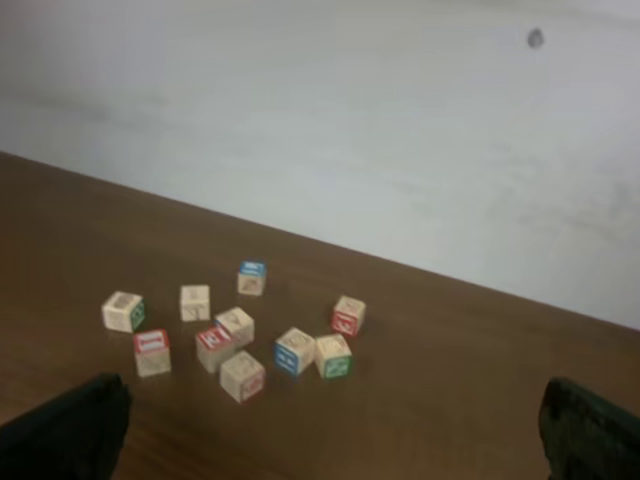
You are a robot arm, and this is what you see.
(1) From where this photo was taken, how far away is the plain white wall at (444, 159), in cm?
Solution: 56.7 cm.
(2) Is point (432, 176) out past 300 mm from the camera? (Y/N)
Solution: Y.
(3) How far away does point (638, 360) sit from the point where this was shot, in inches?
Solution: 20.4 in.
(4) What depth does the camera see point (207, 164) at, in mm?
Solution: 712 mm.
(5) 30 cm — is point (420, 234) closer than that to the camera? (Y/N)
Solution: N.
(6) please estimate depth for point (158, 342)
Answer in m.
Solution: 0.429 m.
